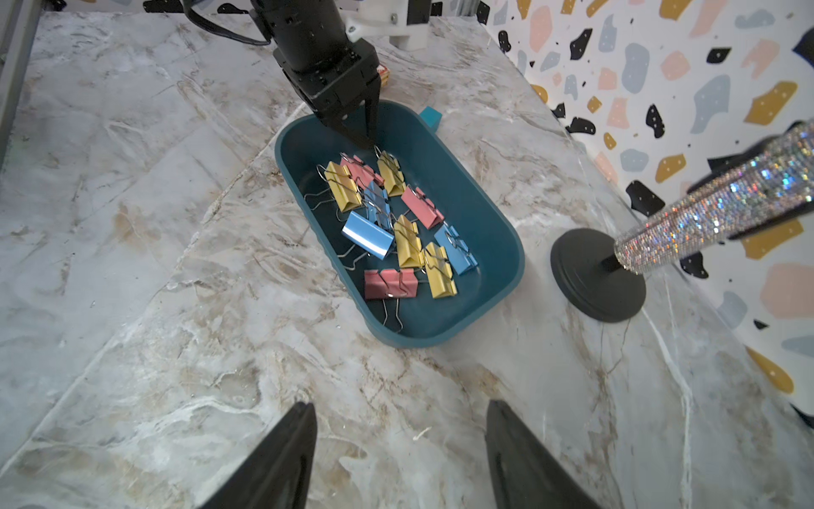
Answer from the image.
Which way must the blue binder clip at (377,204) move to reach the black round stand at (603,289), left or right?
right
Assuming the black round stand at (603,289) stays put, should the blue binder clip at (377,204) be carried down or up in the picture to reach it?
down
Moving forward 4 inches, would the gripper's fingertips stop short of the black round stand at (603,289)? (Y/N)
Y
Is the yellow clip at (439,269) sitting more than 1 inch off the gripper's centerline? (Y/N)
Y
